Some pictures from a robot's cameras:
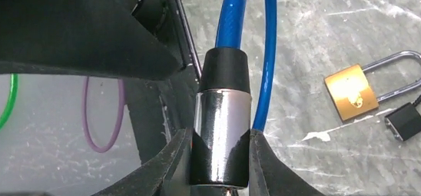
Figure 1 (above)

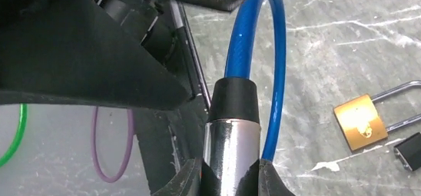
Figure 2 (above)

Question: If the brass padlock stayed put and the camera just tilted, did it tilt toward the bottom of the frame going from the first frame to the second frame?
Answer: No

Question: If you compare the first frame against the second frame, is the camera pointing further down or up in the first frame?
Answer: Down

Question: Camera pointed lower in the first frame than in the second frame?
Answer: Yes

